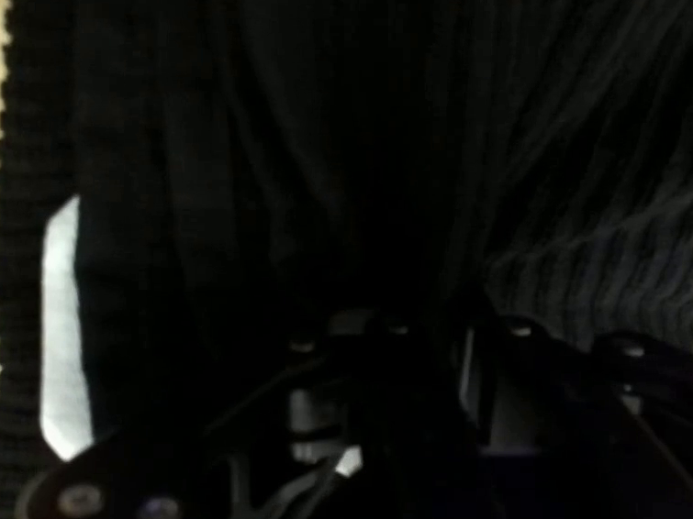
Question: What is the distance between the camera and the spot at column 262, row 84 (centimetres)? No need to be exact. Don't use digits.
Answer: fourteen centimetres

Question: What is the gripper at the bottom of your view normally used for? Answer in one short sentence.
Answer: It is used for grasping and holding objects.

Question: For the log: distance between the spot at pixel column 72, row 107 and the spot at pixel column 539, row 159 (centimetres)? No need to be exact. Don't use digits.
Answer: eleven centimetres

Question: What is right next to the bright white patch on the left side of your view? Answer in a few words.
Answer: dark fabric

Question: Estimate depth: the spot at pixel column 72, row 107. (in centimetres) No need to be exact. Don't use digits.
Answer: fourteen centimetres

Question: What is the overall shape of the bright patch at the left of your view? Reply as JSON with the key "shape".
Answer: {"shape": "long narrow strip"}

